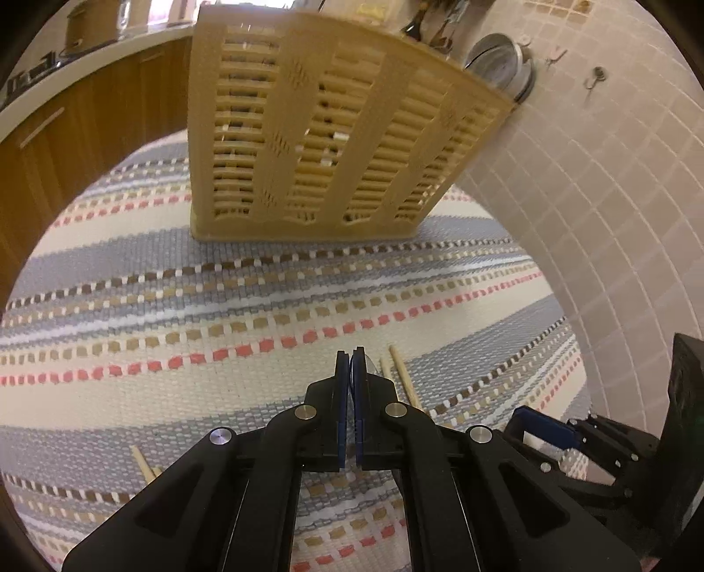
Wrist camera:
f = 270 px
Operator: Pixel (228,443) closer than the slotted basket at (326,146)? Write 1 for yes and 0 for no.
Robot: 1
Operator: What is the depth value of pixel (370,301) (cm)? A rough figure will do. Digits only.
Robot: 18
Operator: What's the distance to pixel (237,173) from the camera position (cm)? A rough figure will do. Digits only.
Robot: 13
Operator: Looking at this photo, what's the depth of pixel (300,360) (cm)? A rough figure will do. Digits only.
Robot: 15
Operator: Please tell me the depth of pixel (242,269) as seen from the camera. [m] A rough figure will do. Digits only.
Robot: 0.16
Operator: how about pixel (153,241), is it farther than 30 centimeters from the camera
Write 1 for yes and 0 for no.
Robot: 0
